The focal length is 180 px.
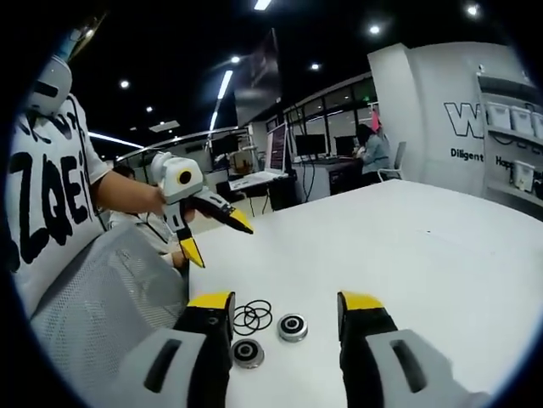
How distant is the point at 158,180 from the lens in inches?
9.83

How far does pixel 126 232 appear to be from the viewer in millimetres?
237

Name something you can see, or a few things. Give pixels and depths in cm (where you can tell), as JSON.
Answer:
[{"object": "wheels", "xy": [247, 352], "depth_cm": 16.5}, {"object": "rings", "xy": [252, 317]}]

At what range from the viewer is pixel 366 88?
2584 mm

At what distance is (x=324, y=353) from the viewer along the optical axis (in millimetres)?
167

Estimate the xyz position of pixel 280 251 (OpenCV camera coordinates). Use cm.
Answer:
(0.3, 10.4, 42.7)

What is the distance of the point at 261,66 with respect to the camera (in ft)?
2.028

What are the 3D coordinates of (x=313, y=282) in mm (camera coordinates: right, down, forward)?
(63, 136, 306)

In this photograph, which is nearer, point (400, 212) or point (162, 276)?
point (162, 276)

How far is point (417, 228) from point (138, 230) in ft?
2.261

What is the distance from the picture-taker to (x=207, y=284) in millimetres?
329

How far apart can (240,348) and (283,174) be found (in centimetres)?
71.5

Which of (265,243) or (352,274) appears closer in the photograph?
(352,274)

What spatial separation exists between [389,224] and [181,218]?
0.521 meters

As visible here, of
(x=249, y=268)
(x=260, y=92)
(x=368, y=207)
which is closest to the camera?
(x=249, y=268)

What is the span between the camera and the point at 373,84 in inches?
94.32

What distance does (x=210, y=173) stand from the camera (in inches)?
137.27

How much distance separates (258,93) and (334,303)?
32.89 inches
